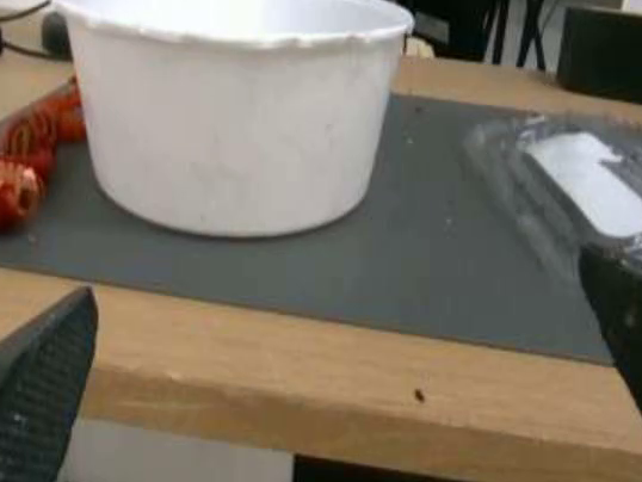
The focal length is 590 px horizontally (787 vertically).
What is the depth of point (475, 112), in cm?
59.5
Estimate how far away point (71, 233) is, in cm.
32.7
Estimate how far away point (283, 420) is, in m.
0.235
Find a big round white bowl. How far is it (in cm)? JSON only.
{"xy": [236, 90], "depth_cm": 28.8}
